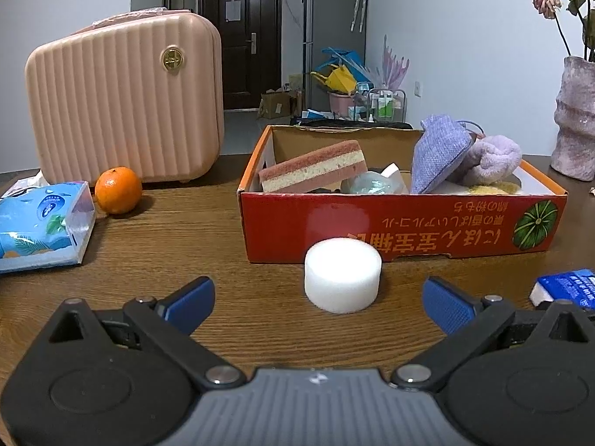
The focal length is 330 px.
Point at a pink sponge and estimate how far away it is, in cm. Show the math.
Pixel: (313, 166)
Edge pixels: (262, 188), (362, 153)
Size in pixels = √((362 - 262)² + (188 - 153)²) = 106 px
Actual size ≈ 9.7 cm
Depth = focal length · actual size / size in pixels = 330 · 9.7 / 106 = 30.2 cm
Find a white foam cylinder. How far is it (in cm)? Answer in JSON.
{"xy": [342, 280], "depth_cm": 22.4}
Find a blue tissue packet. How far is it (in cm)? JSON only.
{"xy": [574, 288], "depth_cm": 20.0}
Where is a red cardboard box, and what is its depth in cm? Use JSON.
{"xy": [409, 225], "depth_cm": 26.9}
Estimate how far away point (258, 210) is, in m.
0.258
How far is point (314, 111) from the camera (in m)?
2.854
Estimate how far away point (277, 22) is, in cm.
402.6
